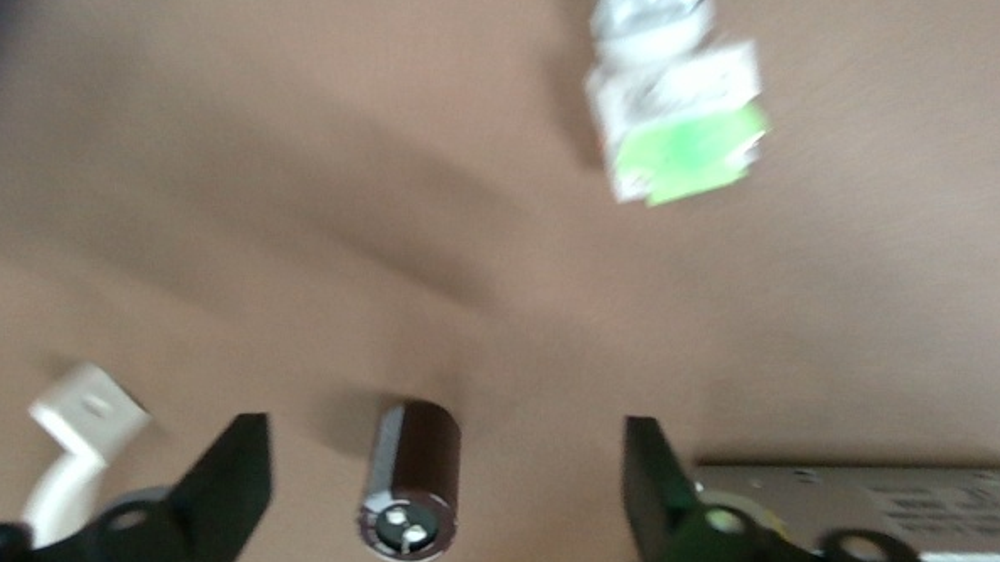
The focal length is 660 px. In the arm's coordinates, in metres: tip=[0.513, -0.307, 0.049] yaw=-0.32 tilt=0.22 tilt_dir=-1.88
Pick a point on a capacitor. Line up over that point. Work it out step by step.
Capacitor: pixel (412, 486)
Going straight down, the gripper lands at: (456, 345)
Error right in the image ≈ -0.012 m
Error up in the image ≈ -0.025 m
Image right, in the arm's axes = (cos(yaw), sin(yaw)) = (cos(-0.32), sin(-0.32)) = (0.949, -0.315)
Image up, in the arm's axes = (-sin(yaw), cos(yaw)) = (0.315, 0.949)
Move = error right × image right + error up × image up = -0.012 × (0.949, -0.315) + (-0.025) × (0.315, 0.949) = (-0.019, -0.020) m
New position = tip + move = (0.513, -0.307) + (-0.019, -0.020) = (0.494, -0.327) m
Distance to move = √((-0.019)² + (-0.020)²) = 0.028 m
Already lined up (within 0.02 m)? 0.028 ≥ 0.02, so no
